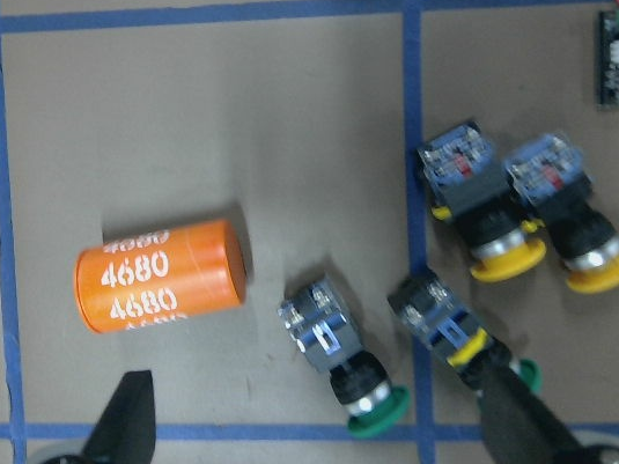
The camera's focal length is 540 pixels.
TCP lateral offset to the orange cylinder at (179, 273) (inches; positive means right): -2.3
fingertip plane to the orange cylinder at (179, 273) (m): 0.100
